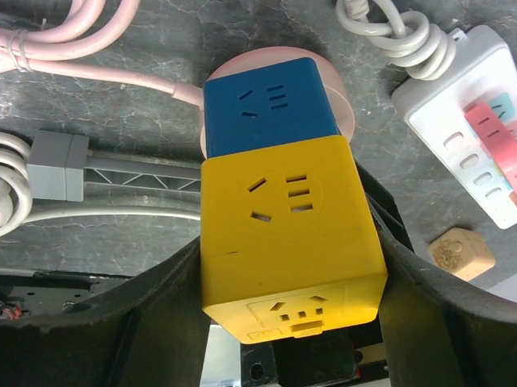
Prompt: Who is nearer to the camera, the grey adapter or the white power strip?
Options: the grey adapter | the white power strip
Response: the grey adapter

Prompt: Find the true width of the yellow cube plug.
Options: 6 centimetres | 11 centimetres
Response: 6 centimetres

Prompt: Measure the straight-line distance from the yellow cube plug at (x=275, y=201) to the grey adapter at (x=56, y=165).
Options: 25 centimetres | 16 centimetres
Response: 16 centimetres

Prompt: Looking at this photo, what's the depth of the pink socket block?
Options: 21 centimetres | 15 centimetres | 10 centimetres | 7 centimetres
Response: 21 centimetres

Prompt: Now find how far the blue cube socket at (x=271, y=105) is from the white power strip at (x=452, y=137).
Options: 18 centimetres | 27 centimetres
Response: 18 centimetres

Prompt: Any idea how far the beige cube at (x=460, y=252) is from the pink socket block at (x=346, y=109)?
Options: 65 centimetres | 34 centimetres
Response: 34 centimetres

Prompt: Can you tell me which is farther away, the yellow cube plug or the blue cube socket?
Options: the yellow cube plug | the blue cube socket
Response: the blue cube socket

